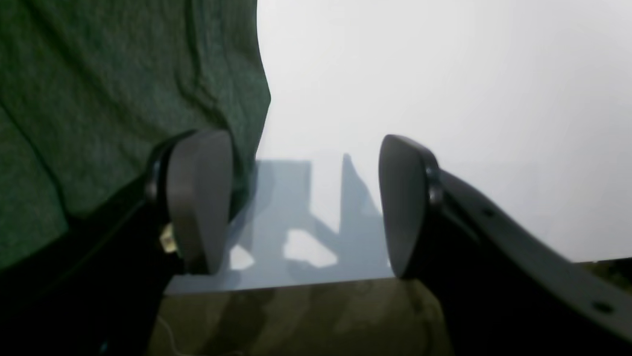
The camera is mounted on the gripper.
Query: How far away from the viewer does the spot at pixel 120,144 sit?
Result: 161 millimetres
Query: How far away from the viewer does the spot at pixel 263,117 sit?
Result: 173 millimetres
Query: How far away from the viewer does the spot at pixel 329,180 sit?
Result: 192 millimetres
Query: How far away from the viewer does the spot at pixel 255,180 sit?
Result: 183 millimetres
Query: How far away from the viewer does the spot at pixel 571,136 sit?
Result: 220 millimetres
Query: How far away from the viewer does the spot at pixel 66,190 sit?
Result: 161 millimetres
